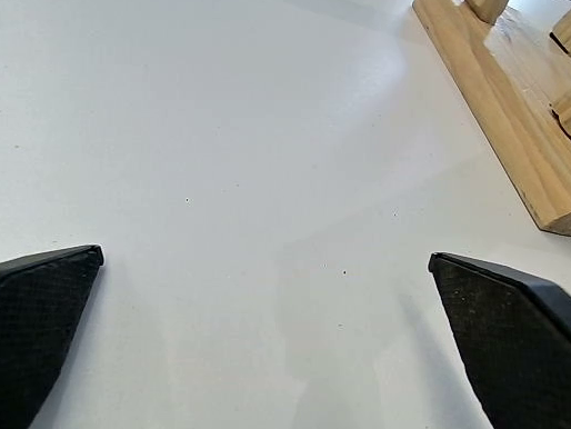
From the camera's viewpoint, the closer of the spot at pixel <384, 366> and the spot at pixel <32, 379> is the spot at pixel <32, 379>.
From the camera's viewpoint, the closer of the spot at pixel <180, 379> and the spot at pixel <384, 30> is the spot at pixel <180, 379>.
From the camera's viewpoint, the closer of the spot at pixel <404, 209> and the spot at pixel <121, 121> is the spot at pixel <121, 121>.
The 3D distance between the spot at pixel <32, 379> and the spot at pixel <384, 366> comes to 93 mm.
